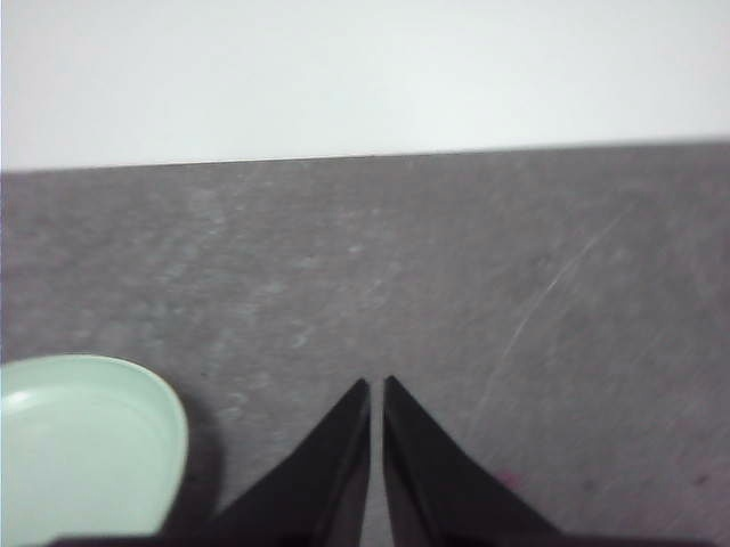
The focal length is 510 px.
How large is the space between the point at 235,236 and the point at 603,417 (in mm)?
370

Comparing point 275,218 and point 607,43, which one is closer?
point 275,218

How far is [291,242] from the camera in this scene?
498 millimetres

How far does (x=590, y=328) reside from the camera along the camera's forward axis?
0.354m

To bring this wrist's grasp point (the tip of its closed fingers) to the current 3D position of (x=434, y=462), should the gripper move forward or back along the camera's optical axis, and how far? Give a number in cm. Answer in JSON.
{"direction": "back", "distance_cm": 4.0}

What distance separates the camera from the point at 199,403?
12.40 inches

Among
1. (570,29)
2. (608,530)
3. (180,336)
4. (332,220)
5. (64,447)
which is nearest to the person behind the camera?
(608,530)

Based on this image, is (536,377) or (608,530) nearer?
(608,530)

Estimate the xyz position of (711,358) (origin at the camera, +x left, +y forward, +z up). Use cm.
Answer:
(-21.0, 32.1, -5.4)

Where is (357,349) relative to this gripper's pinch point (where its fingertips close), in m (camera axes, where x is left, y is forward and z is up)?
(0.012, 0.227, -0.023)

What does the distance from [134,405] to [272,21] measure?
1.662 feet

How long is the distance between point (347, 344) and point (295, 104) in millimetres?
431

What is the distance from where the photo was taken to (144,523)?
0.796 feet

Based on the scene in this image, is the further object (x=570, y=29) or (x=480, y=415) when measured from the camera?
(x=570, y=29)

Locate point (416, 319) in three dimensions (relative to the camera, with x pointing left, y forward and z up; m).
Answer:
(-0.031, 0.375, -0.035)

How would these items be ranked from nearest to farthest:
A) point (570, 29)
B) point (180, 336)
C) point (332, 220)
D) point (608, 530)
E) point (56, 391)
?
point (608, 530), point (56, 391), point (180, 336), point (332, 220), point (570, 29)

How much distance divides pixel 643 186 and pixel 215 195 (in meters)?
0.488

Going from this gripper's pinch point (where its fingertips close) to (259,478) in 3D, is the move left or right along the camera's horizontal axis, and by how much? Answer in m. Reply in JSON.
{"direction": "left", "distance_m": 0.060}

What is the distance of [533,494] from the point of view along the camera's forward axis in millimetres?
248

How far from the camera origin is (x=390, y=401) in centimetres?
10.7

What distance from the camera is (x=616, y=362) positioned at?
323mm

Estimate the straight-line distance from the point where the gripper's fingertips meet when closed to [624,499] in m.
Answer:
0.184

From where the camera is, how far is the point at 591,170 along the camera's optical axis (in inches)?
24.28

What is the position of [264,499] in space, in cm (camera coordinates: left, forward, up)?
(1.6, 7.4, -3.3)

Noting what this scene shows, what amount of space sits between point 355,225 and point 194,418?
0.271 metres

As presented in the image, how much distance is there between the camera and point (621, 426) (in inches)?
10.99

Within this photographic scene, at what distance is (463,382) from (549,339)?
0.074 m
